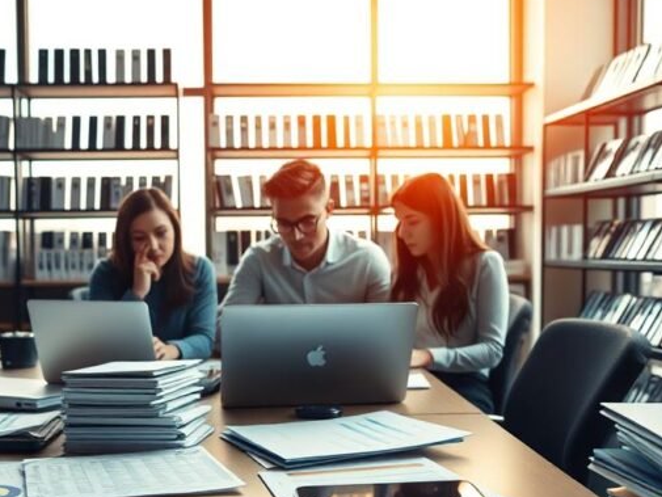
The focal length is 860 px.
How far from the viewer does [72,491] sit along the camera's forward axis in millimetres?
1048

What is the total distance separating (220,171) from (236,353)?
3622 millimetres

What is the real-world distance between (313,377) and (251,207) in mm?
3406

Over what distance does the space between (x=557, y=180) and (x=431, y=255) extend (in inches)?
90.3

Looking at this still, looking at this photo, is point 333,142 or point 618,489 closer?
point 618,489

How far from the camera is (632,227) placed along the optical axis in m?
3.84

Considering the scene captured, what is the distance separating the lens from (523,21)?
524 centimetres

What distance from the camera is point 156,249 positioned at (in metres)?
2.68

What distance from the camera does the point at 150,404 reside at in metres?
1.27

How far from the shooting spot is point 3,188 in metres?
4.81

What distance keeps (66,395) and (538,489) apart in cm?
69

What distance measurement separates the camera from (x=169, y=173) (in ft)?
16.7

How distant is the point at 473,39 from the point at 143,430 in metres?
4.47

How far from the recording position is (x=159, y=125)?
4.88m

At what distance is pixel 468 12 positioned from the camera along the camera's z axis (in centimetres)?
532

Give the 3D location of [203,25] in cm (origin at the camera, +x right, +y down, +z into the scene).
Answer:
(-76, -133, 516)

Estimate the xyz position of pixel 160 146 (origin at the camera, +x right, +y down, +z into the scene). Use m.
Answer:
(-0.96, -0.58, 4.85)

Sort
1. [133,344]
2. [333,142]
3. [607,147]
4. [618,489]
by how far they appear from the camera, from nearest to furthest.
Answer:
[618,489], [133,344], [607,147], [333,142]

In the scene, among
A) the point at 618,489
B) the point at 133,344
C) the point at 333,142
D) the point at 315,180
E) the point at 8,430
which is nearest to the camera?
the point at 618,489

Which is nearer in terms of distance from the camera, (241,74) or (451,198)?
(451,198)

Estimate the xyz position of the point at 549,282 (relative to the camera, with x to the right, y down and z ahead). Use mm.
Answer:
(1201, 190, 4800)

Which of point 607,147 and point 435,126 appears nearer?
point 607,147

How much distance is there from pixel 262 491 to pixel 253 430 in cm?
30
